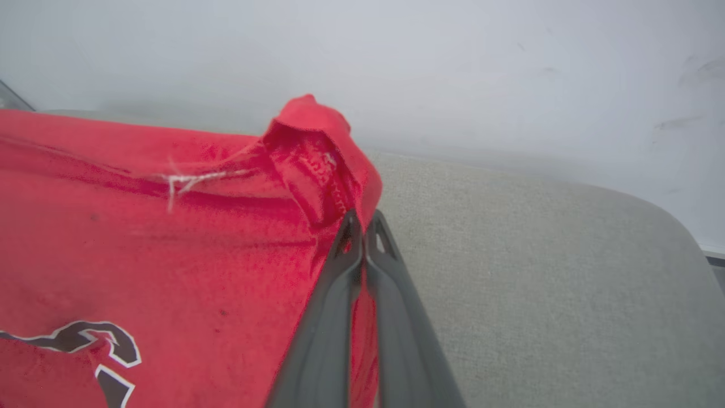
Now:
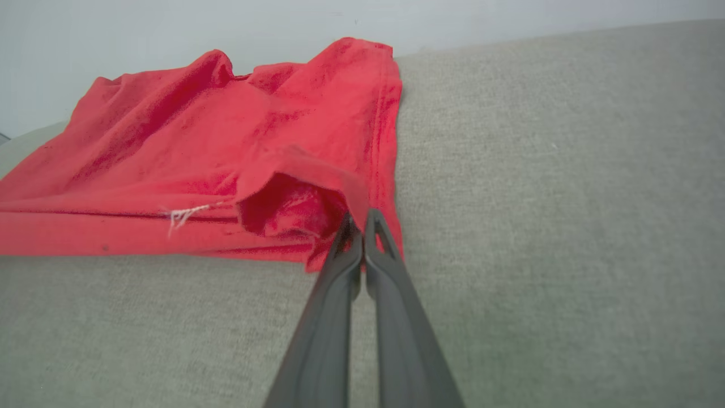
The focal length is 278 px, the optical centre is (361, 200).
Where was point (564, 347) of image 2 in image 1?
[465, 394]
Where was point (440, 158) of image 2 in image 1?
[422, 261]
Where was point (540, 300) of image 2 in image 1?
[459, 366]
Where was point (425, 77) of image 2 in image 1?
[424, 191]
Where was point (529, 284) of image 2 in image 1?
[456, 356]
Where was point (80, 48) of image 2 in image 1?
[131, 51]
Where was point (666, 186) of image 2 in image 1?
[543, 313]
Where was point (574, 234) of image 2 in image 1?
[486, 331]
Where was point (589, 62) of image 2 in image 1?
[528, 212]
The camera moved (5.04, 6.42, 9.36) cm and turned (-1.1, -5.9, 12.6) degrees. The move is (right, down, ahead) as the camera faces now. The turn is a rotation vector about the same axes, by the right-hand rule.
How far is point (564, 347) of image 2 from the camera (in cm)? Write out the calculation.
Match in image 1: (465, 394)
Lens distortion: small
With the camera's turn undone = (465, 394) rotated by (1.1, 5.9, -12.6) degrees = (539, 365)
Disparity in x = 539 - 564 = -25 px
Pixels from centre = 539 - 361 = 178 px
Depth = (focal length * move right - pixels from centre * move ahead) / disparity = (278 * 5.04 - 178 * 9.36) / (-25) = (1401.12 - 1666.08) / (-25) = -264.96 / (-25) = 10.6 cm
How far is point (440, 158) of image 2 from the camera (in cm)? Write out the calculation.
Match in image 1: (422, 261)
Lens distortion: small
With the camera's turn undone = (422, 261) rotated by (1.1, 5.9, -12.6) degrees = (464, 239)
Disparity in y = 239 - 158 = 81 px
Pixels from centre = 239 - 200 = 39 px
Depth = (focal length * move down - pixels from centre * move ahead) / disparity = (278 * 6.42 - 39 * 9.36) / 81 = (1784.76 - 365.04) / 81 = 1419.72 / 81 = 17.5 cm
